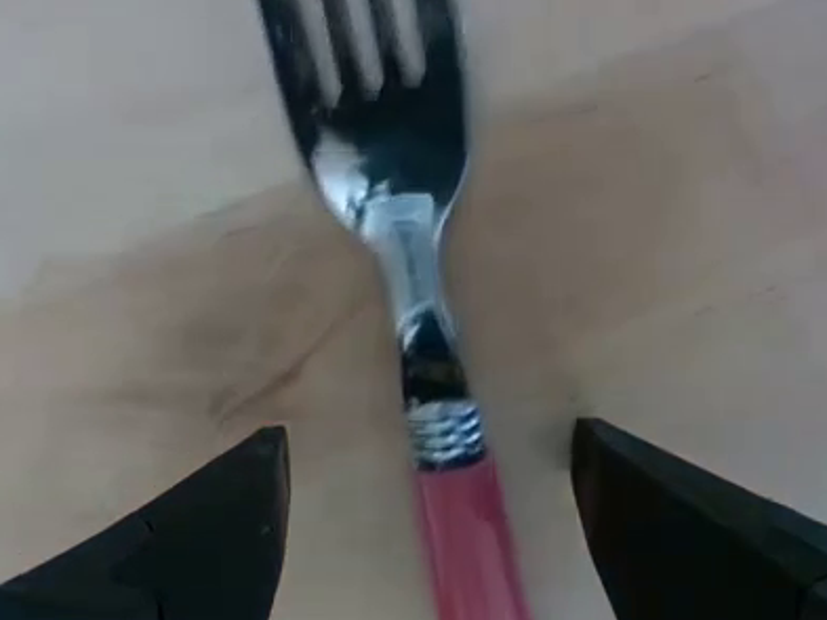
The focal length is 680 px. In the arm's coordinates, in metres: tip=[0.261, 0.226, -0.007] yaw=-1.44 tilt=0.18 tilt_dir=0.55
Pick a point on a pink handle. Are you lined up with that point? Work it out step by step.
Pink handle: pixel (472, 570)
Going straight down, the gripper lands at: (427, 454)
Gap right in the image ≈ 0.008 m
Gap up in the image ≈ -0.018 m
Image right, in the arm's axes = (cos(yaw), sin(yaw)) = (cos(-1.44), sin(-1.44)) = (0.130, -0.991)
Image up, in the arm's axes = (-sin(yaw), cos(yaw)) = (0.991, 0.130)
Move = gap right × image right + gap up × image up = 0.008 × (0.130, -0.991) + (-0.018) × (0.991, 0.130) = (-0.017, -0.010) m
Goal = tip + move = (0.261, 0.226) + (-0.017, -0.010) = (0.244, 0.216) m
Distance to move = √((-0.017)² + (-0.010)²) = 0.01972 m
Lined up (within 0.02 m)? 0.01972 < 0.02, so yes
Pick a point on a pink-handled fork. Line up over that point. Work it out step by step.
Pink-handled fork: pixel (426, 347)
Going straight down, the gripper lands at: (427, 454)
Gap right in the image ≈ -0.001 m
Gap up in the image ≈ 0.018 m
Image right, in the arm's axes = (cos(yaw), sin(yaw)) = (cos(-1.44), sin(-1.44)) = (0.130, -0.991)
Image up, in the arm's axes = (-sin(yaw), cos(yaw)) = (0.991, 0.130)
Move = gap right × image right + gap up × image up = -0.001 × (0.130, -0.991) + 0.018 × (0.991, 0.130) = (0.018, 0.003) m
Goal = tip + move = (0.261, 0.226) + (0.018, 0.003) = (0.279, 0.229) m
Distance to move = √(0.018² + 0.003²) = 0.018 m
Lined up before moving (within 0.02 m)? 0.018 < 0.02, so yes
